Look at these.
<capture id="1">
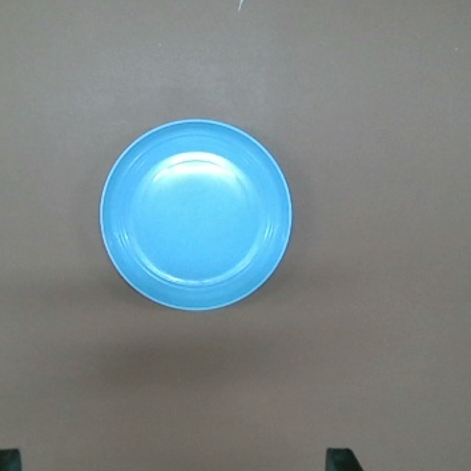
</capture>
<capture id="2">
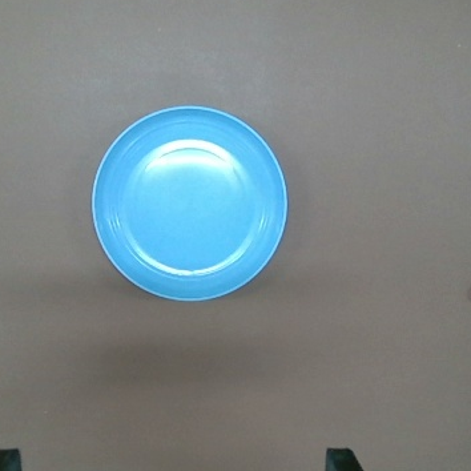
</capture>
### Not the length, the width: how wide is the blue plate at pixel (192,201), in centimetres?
20.1

